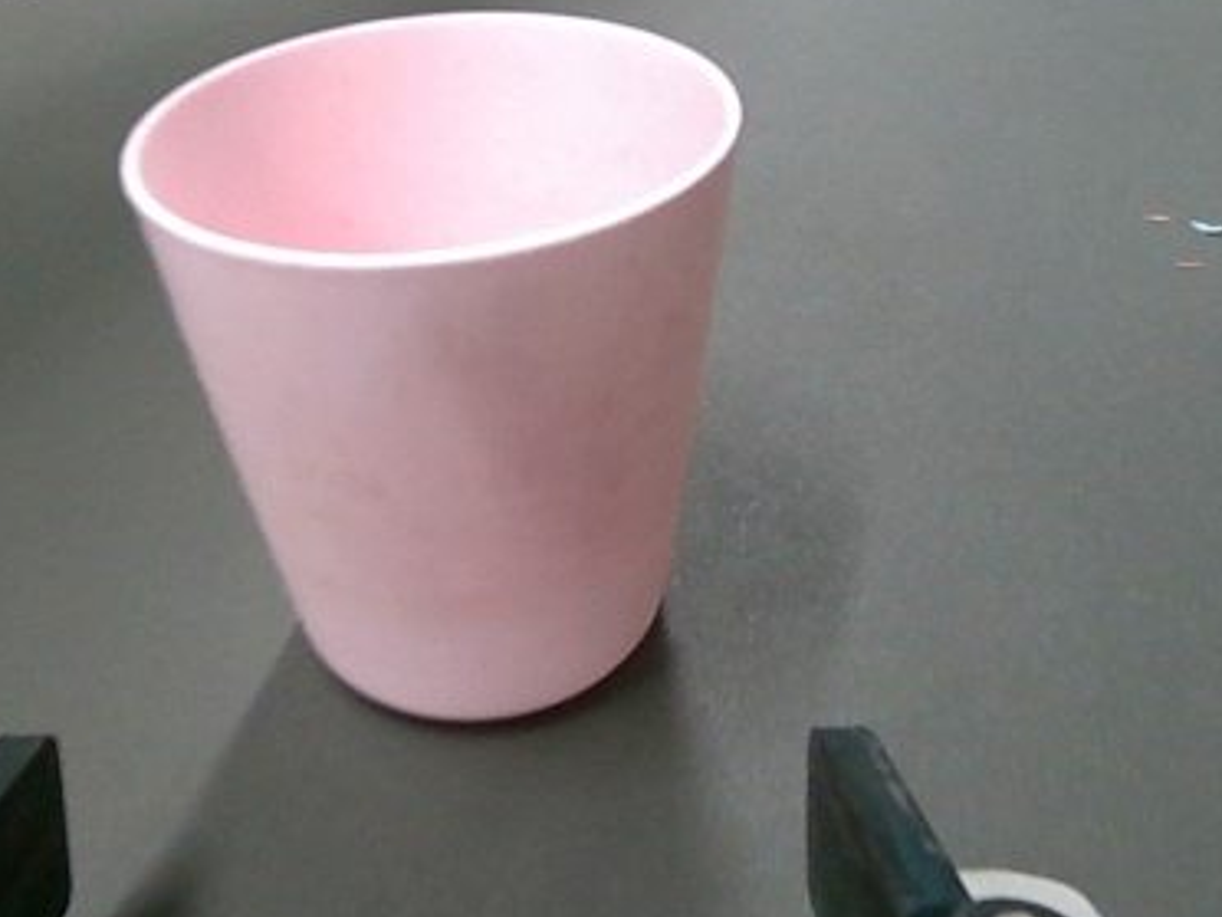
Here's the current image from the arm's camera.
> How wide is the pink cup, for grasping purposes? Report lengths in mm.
64 mm.
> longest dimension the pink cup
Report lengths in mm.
97 mm.
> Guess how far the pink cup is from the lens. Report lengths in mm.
142 mm.
